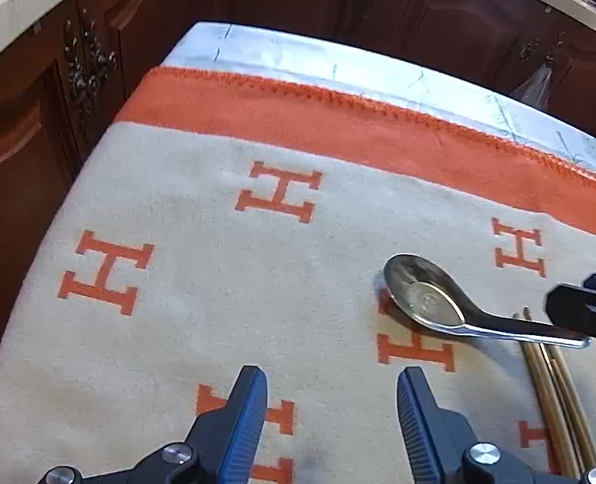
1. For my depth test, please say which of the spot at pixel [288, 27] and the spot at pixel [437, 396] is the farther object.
The spot at pixel [288, 27].
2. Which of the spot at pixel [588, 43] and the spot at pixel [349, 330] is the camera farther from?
The spot at pixel [588, 43].
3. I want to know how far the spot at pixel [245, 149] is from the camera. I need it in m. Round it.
0.27 m.
